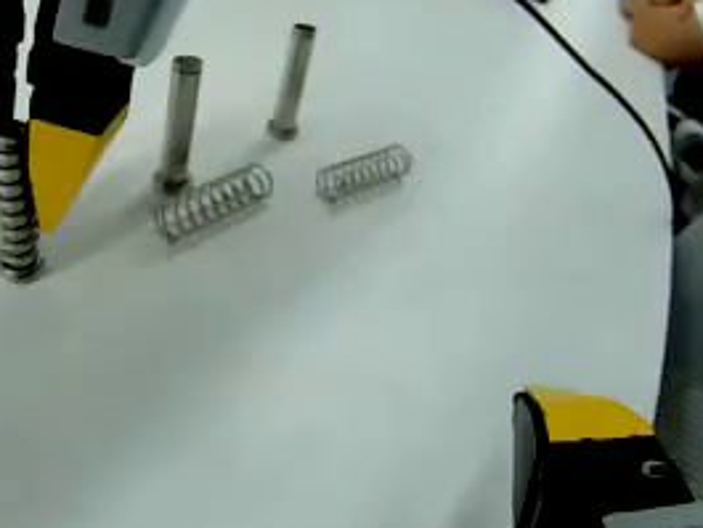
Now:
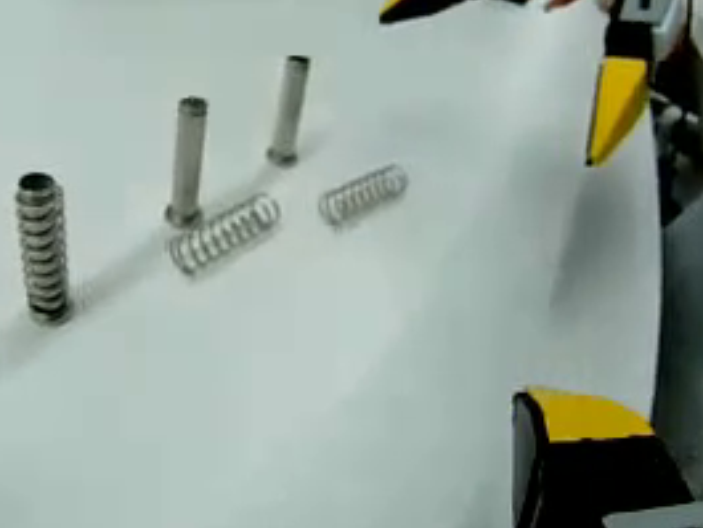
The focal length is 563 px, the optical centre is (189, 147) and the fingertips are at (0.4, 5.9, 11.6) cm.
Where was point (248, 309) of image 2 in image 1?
[234, 282]
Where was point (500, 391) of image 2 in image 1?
[498, 386]
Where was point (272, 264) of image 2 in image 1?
[261, 237]
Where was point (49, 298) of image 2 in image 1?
[19, 254]
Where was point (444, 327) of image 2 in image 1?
[440, 314]
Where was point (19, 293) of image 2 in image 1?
out of view
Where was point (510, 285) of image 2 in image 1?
[512, 278]
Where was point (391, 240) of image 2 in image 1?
[389, 221]
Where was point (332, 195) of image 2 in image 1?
[331, 170]
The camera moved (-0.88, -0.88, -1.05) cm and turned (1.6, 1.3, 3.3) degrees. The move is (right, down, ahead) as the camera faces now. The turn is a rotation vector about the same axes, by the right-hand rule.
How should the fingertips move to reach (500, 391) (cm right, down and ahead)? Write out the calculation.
In image 1: (498, 386)
Lens distortion: too large to triangulate
Estimated depth ≈ 17.7 cm
Right of the camera ≈ 11.9 cm
Down from the camera ≈ 9.3 cm
From the fingertips = (right, down, depth) - fingertips = (11.9, 9.3, 17.7) - (0.4, 5.9, 11.6) = (11.5, 3.4, 6.1) cm
Is that point where the fingertips would close? no
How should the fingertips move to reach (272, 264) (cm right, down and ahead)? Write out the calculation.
In image 1: (261, 237)
Lens distortion: small
Without the rotation = (261, 237) rotated by (-1.6, -1.3, -3.3) degrees = (254, 249)
Shift in x = 254 - 272 = -18 px
Pixels from centre = 254 - 189 = 65 px
Depth = (focal length * move right - pixels from centre * move ahead) / shift = (563 * (-0.88) - 65 * (-1.05)) / (-18) = (-495.44 - (-68.25)) / (-18) = -427.19 / (-18) = 23.7 cm
Right of the camera = (x - centre x) * depth / focal length = (272 - 189) * 23.7 / 563 = 3.5 cm
Down from the camera = (y - centre y) * depth / focal length = (264 - 147) * 23.7 / 563 = 4.9 cm
From the fingertips = (right, down, depth) - fingertips = (3.5, 4.9, 23.7) - (0.4, 5.9, 11.6) = (3.1, -1.0, 12.1) cm
Is that point where the fingertips would close? no
